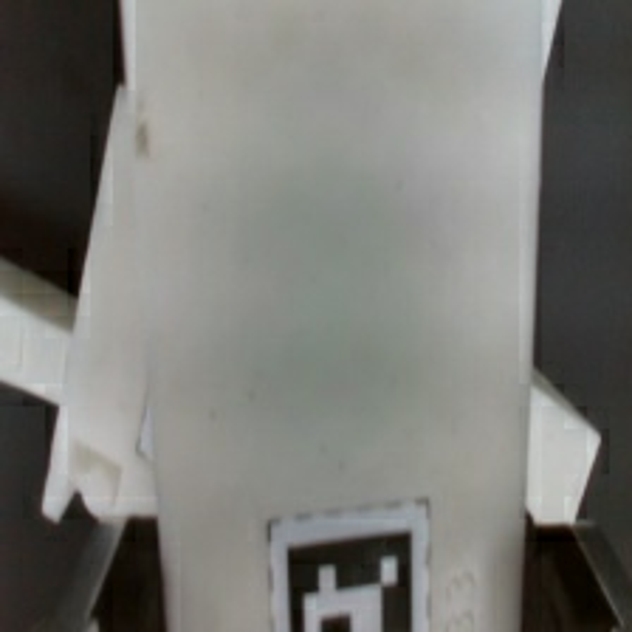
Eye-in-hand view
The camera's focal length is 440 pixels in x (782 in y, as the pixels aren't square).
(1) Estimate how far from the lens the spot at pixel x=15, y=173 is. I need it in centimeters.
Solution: 21.8 cm
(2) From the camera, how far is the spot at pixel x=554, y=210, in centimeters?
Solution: 23.8 cm
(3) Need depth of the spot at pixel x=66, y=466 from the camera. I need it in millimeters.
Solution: 109 mm
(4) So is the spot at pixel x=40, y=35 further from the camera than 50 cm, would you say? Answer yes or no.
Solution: No
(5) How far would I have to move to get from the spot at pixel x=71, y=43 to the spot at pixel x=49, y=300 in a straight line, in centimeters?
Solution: 7.0 cm
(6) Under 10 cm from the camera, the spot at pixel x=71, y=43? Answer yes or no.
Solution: No
